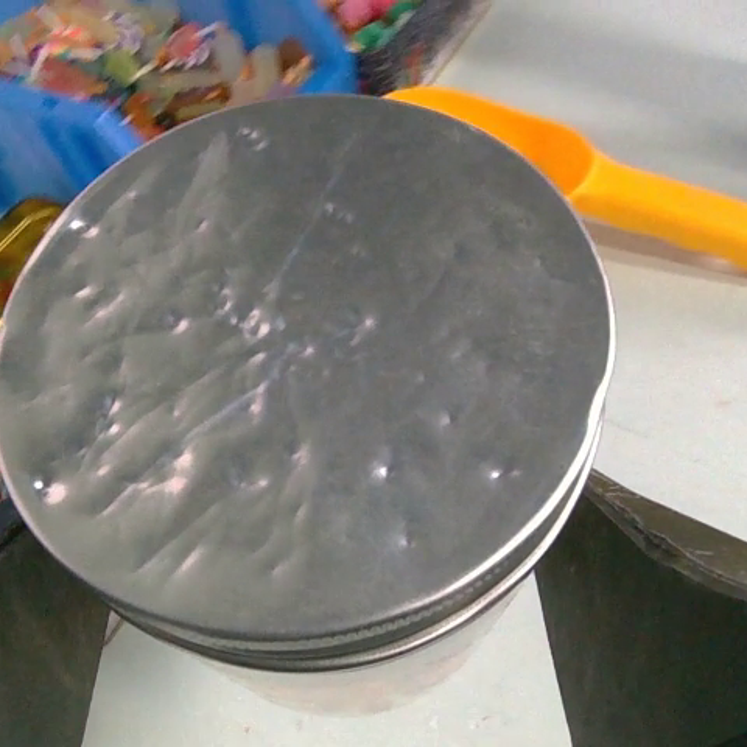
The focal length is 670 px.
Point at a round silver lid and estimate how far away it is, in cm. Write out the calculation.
Pixel: (301, 374)
Endpoints: (0, 336), (600, 411)
Span in pixels = sqrt((600 - 0)**2 + (411 - 336)**2) = 605 px
Real span ~ 7.4 cm
Depth = focal length * real span / span in pixels = 670 * 7.4 / 605 = 8.2 cm
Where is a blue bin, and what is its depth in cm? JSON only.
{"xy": [27, 143], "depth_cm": 33.7}
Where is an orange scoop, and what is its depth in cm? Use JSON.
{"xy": [635, 201], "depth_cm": 31.1}
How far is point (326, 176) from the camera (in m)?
0.092
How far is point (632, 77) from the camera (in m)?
0.413
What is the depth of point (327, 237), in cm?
8.8
